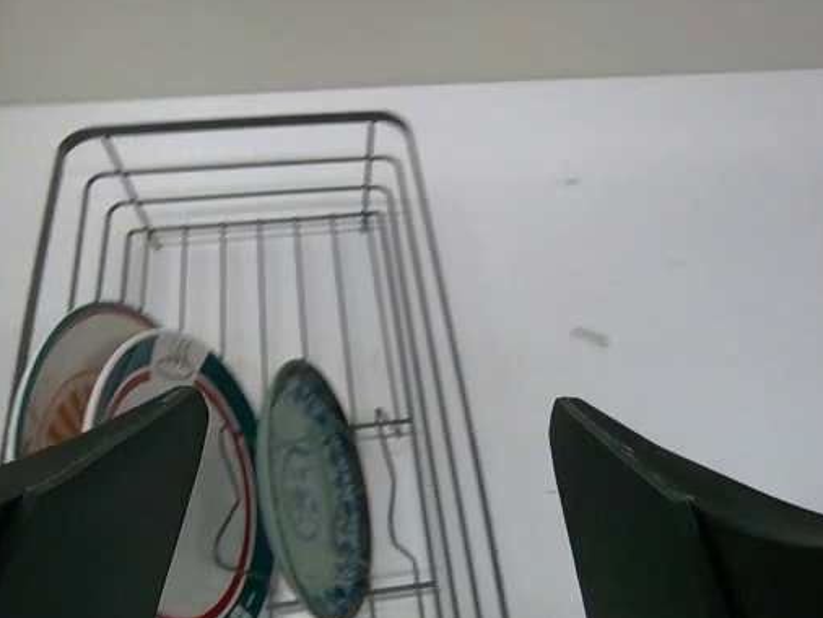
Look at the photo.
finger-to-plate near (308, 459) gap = 24.2 cm
